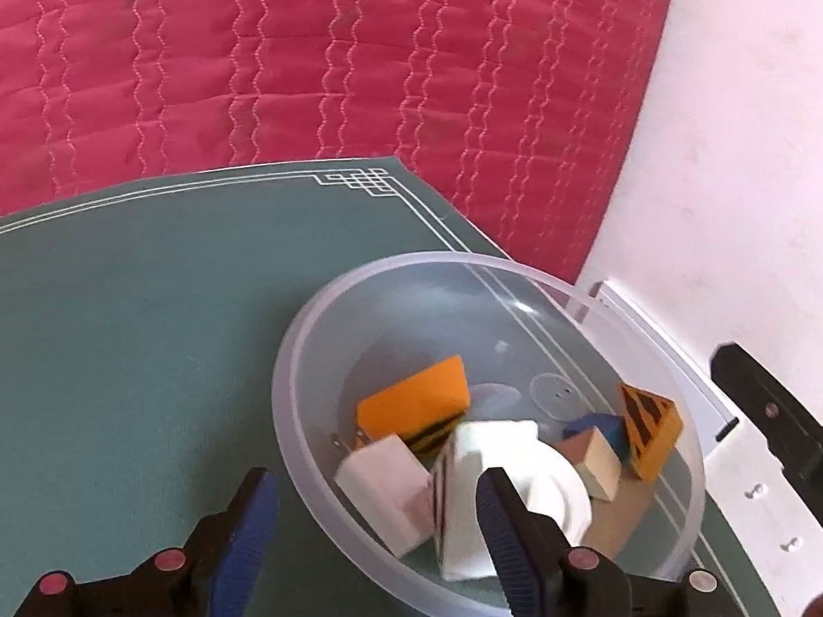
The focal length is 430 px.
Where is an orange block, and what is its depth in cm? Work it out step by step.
Position in the image: (421, 409)
Opposite edges: (370, 439), (468, 390)
Size in pixels = √((468 − 370)² + (439 − 390)²) = 110 px
True size ≈ 4.9 cm
Depth = focal length × true size ÷ size in pixels = 430 × 4.9 ÷ 110 = 19.2 cm
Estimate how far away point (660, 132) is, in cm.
57.4
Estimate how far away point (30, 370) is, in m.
0.19
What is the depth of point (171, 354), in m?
0.22
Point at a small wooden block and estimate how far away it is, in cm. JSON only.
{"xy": [653, 419], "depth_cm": 18.7}
